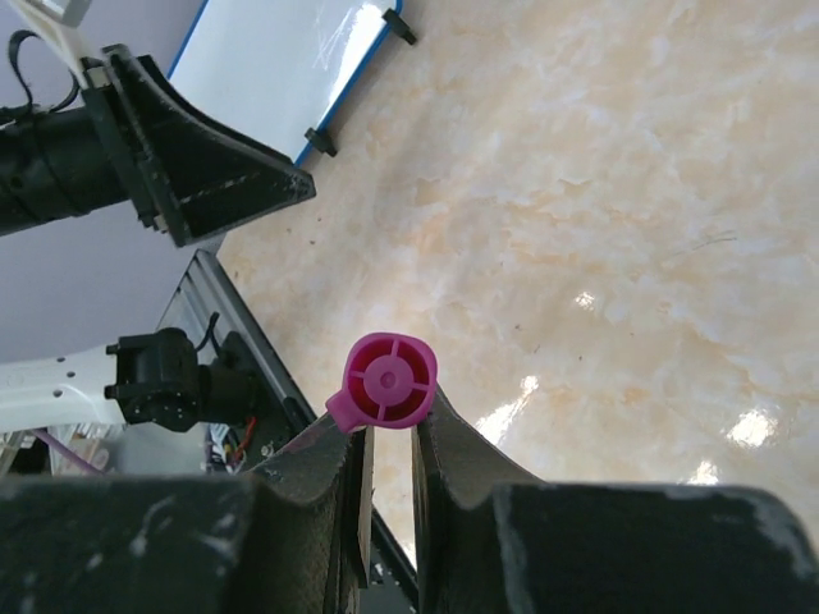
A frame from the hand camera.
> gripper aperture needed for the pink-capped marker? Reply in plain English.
It measures about 0.7 inches.
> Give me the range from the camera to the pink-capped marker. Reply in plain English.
The depth is 3.6 inches.
